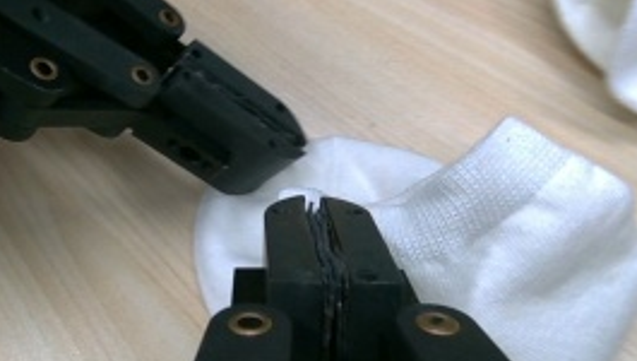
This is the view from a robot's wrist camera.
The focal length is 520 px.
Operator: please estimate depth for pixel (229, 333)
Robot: Approximately 0.065m.
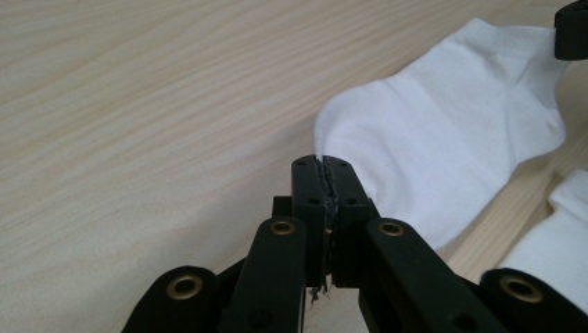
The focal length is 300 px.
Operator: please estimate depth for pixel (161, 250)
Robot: Approximately 0.127m.
